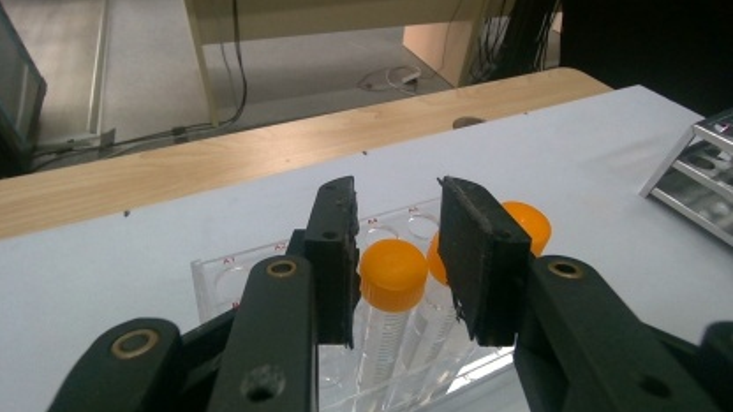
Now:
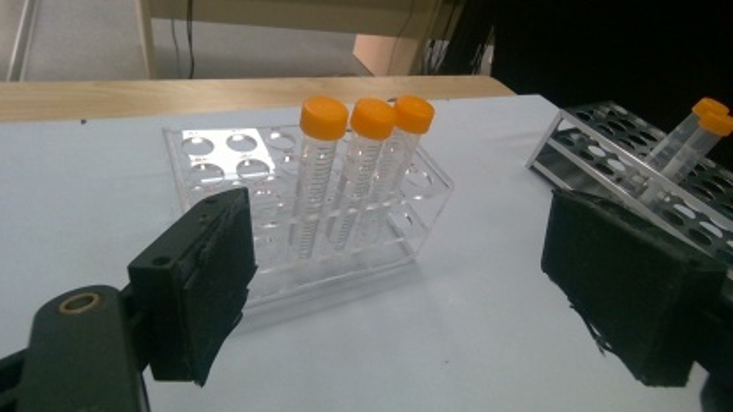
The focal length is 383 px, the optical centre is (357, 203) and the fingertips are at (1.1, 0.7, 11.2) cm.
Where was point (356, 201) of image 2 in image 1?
[439, 342]
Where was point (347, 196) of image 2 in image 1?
[428, 340]
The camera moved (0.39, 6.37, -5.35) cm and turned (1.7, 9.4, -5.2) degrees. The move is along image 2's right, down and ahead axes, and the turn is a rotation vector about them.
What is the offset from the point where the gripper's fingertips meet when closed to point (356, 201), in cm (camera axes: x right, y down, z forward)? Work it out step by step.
In image 1: (439, 342)
Lens distortion: small
Corrected for the turn = (439, 342) rotated by (-1.7, -9.4, 5.2) degrees = (362, 356)
Disparity in y = 356 - 201 = 155 px
Pixels from centre = 356 - 203 = 153 px
Depth = (focal length × move down - pixels from centre × move ahead) / disparity = (383 × 6.37 - 153 × (-5.35)) / 155 = (2439.71 - (-818.55)) / 155 = 3258.26 / 155 = 21.0 cm
Right of the camera = (x - centre x) × depth / focal length = (356 - 357) × 21.0 / 383 = -0.1 cm
Down from the camera = (y - centre y) × depth / focal length = (201 - 203) × 21.0 / 383 = -0.1 cm
Offset = (right, down, depth) - fingertips = (-0.1, -0.1, 21.0) - (1.1, 0.7, 11.2) = (-1.2, -0.8, 9.8) cm
If I closed now, would that point be between the fingertips? no
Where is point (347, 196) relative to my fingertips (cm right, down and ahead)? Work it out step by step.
In image 1: (428, 340)
Lens distortion: small
Corrected for the turn = (428, 340) rotated by (-1.7, -9.4, 5.2) degrees = (352, 354)
Disparity in y = 354 - 196 = 158 px
Pixels from centre = 354 - 203 = 151 px
Depth = (focal length × move down - pixels from centre × move ahead) / disparity = (383 × 6.37 - 151 × (-5.35)) / 158 = (2439.71 - (-807.85)) / 158 = 3247.56 / 158 = 20.6 cm
Right of the camera = (x - centre x) × depth / focal length = (347 - 357) × 20.6 / 383 = -0.5 cm
Down from the camera = (y - centre y) × depth / focal length = (196 - 203) × 20.6 / 383 = -0.4 cm
Offset = (right, down, depth) - fingertips = (-0.5, -0.4, 20.6) - (1.1, 0.7, 11.2) = (-1.6, -1.1, 9.4) cm
If I closed now, would that point be between the fingertips? no
